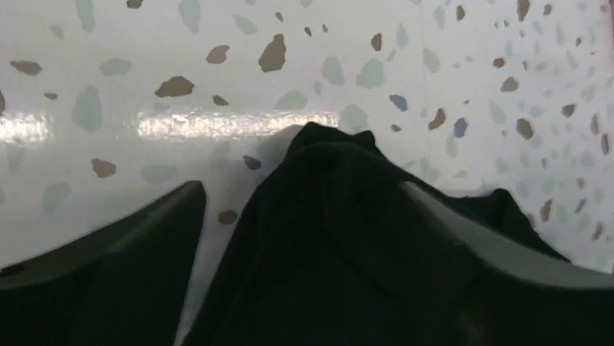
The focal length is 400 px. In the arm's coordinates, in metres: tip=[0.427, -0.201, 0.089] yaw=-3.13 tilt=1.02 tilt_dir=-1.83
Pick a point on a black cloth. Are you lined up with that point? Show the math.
Black cloth: at (332, 275)
Where the gripper would land if lowered straight down: (247, 185)
Gap right in the image ≈ 0.045 m
Gap up in the image ≈ -0.050 m
Image right, in the arm's axes = (cos(yaw), sin(yaw)) = (cos(-3.13), sin(-3.13)) = (-1.000, -0.012)
Image up, in the arm's axes = (-sin(yaw), cos(yaw)) = (0.012, -1.000)
Move = gap right × image right + gap up × image up = 0.045 × (-1.000, -0.012) + (-0.050) × (0.012, -1.000) = (-0.046, 0.049) m
New position = tip + move = (0.427, -0.201) + (-0.046, 0.049) = (0.381, -0.152) m
Length of the move = √((-0.046)² + 0.049²) = 0.067 m
Lined up (within 0.02 m)? 0.067 ≥ 0.02, so no
